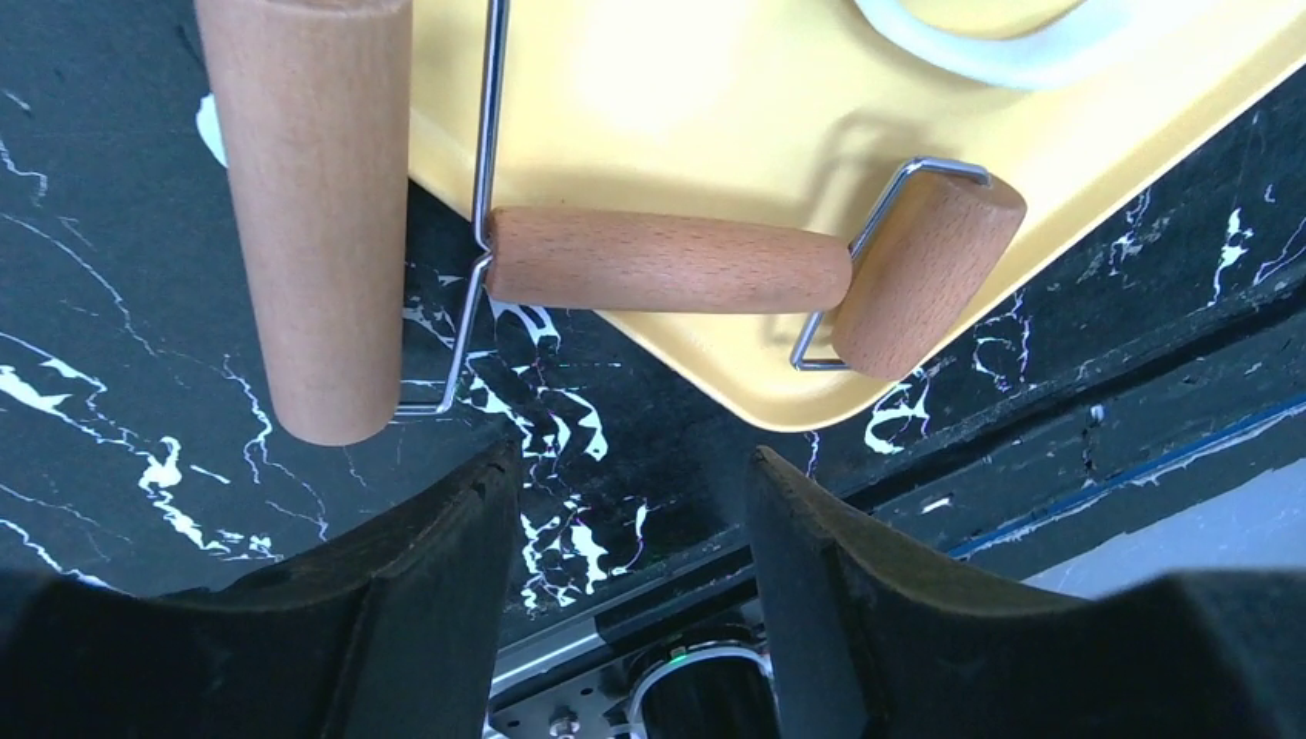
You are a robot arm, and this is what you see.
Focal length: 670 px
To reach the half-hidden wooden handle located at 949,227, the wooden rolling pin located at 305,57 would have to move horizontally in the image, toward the right.
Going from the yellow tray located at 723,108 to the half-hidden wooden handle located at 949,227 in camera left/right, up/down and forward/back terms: 2 inches to the right, 1 inch down and 0 inches forward.
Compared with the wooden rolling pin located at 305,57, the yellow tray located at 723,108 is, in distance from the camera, farther.
